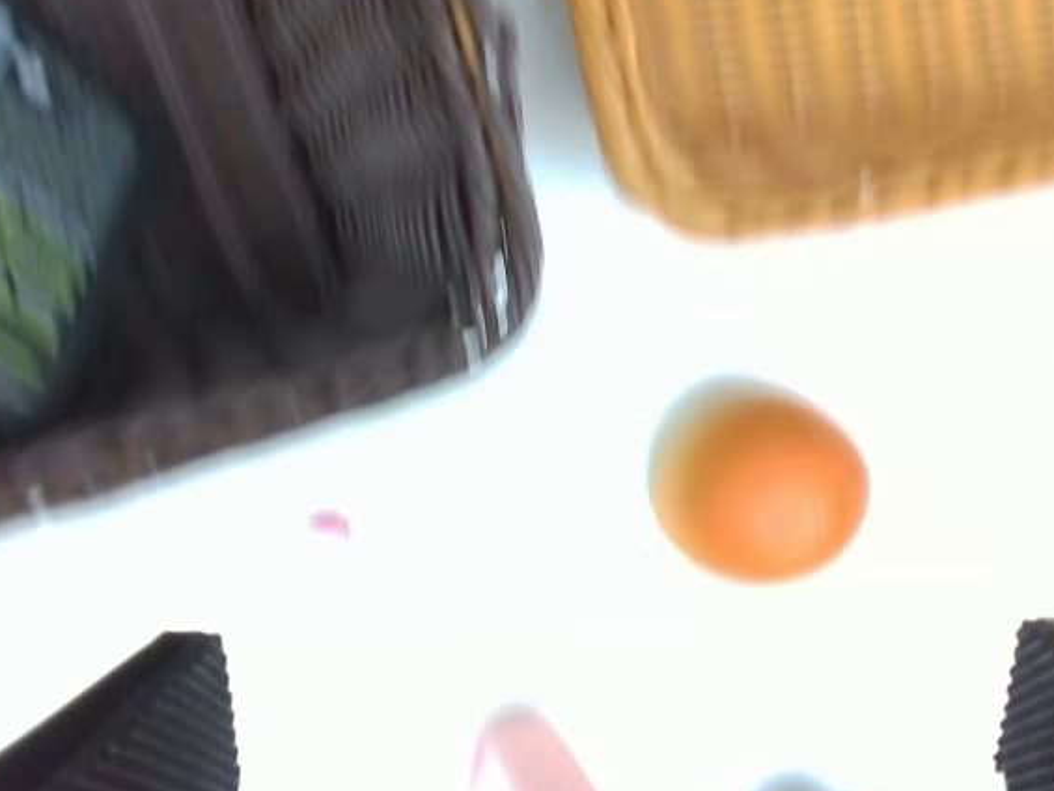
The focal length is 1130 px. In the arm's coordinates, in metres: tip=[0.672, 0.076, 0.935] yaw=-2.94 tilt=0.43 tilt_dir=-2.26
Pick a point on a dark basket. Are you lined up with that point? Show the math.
Dark basket: pixel (336, 256)
Spot straight below the gripper: (335, 395)
Offset right in the picture ≈ 0.001 m
Offset up in the picture ≈ 0.041 m
Picture right, in the arm's axes = (cos(yaw), sin(yaw)) = (cos(-2.94), sin(-2.94)) = (-0.980, -0.200)
Picture up, in the arm's axes = (-sin(yaw), cos(yaw)) = (0.200, -0.980)
Move = offset right × picture right + offset up × picture up = 0.001 × (-0.980, -0.200) + 0.041 × (0.200, -0.980) = (0.007, -0.040) m
New position = tip + move = (0.672, 0.076) + (0.007, -0.040) = (0.679, 0.036) m
Length of the move = √(0.007² + (-0.040)²) = 0.041 m
Lined up (within 0.02 m)? 0.041 ≥ 0.02, so no
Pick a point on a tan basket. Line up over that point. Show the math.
Tan basket: pixel (788, 79)
Spot straight below the gripper: (335, 395)
Offset right in the picture ≈ 0.143 m
Offset up in the picture ≈ 0.093 m
Picture right, in the arm's axes = (cos(yaw), sin(yaw)) = (cos(-2.94), sin(-2.94)) = (-0.980, -0.200)
Picture up, in the arm's axes = (-sin(yaw), cos(yaw)) = (0.200, -0.980)
Move = offset right × picture right + offset up × picture up = 0.143 × (-0.980, -0.200) + 0.093 × (0.200, -0.980) = (-0.122, -0.120) m
New position = tip + move = (0.672, 0.076) + (-0.122, -0.120) = (0.550, -0.044) m
Length of the move = √((-0.122)² + (-0.120)²) = 0.171 m
Already lined up (within 0.02 m)? 0.171 ≥ 0.02, so no
